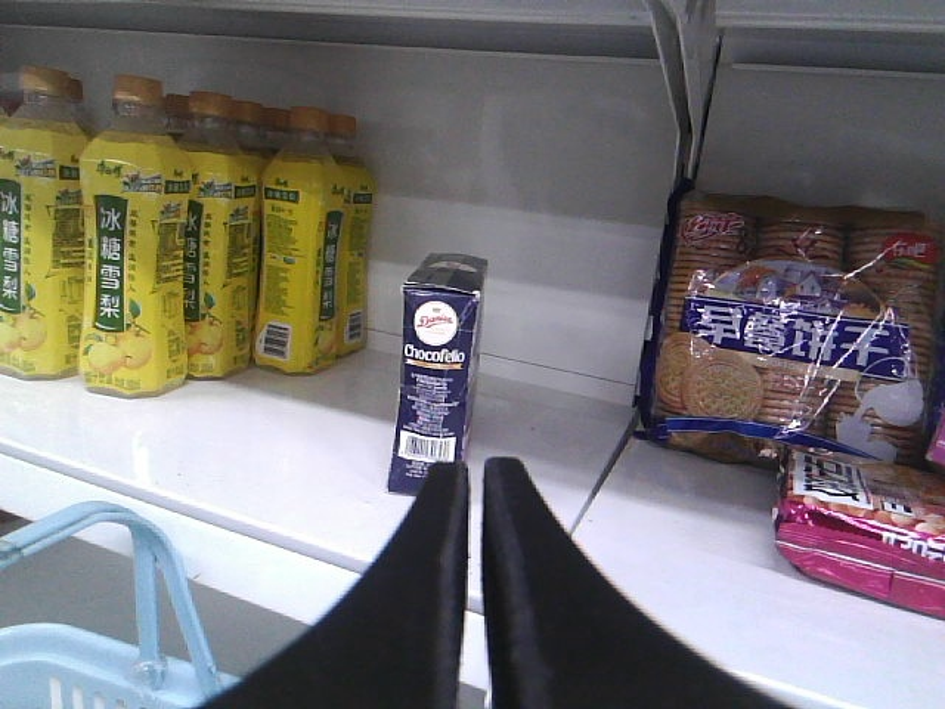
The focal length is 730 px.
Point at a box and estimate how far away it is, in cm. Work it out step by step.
Position in the image: (436, 377)
Endpoints: (403, 372), (475, 379)
Apparent span = √((475 − 403)² + (379 − 372)²) = 72 px
Actual span ≈ 4.0 cm
Distance from the camera = focal length × actual span / apparent span = 730 × 4.0 / 72 = 40.6 cm
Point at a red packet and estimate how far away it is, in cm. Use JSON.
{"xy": [864, 525], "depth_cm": 33.5}
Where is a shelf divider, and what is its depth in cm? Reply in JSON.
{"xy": [672, 87], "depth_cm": 47.8}
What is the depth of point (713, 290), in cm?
51.4
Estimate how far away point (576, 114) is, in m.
0.605
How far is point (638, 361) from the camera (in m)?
0.623
